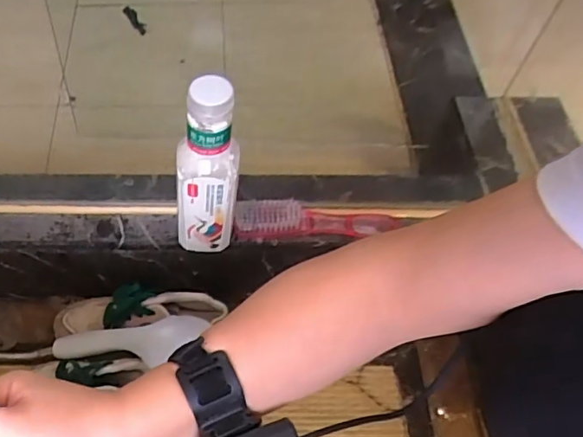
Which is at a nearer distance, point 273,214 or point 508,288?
point 508,288

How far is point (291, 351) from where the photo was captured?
0.351 metres

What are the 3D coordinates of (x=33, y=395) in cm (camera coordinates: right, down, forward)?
(-15.3, 10.5, 29.2)

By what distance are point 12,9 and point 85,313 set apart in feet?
2.425

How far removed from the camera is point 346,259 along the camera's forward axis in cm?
38.1

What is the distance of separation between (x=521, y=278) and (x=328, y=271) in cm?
11.4

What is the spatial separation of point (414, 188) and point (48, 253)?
448 mm

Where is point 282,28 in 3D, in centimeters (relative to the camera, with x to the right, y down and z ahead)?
(-2.6, -36.1, 112.8)

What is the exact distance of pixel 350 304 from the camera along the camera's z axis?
355mm

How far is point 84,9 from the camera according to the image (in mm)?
1093

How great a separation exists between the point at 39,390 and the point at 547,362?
27.3cm

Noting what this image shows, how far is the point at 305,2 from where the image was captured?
1.169 m

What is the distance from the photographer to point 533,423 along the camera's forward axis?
278mm

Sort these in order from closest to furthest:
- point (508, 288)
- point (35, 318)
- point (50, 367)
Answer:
point (508, 288) → point (50, 367) → point (35, 318)

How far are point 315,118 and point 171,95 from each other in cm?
25.5

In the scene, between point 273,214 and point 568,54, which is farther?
point 568,54

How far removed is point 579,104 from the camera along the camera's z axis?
117.8cm

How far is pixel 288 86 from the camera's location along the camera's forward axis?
3.418ft

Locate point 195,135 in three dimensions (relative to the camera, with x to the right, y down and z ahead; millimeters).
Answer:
(-87, -74, 493)

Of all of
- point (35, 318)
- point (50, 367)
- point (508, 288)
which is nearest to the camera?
point (508, 288)

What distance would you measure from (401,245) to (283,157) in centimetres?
58.4

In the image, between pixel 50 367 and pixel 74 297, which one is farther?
pixel 74 297

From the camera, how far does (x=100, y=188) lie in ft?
2.075
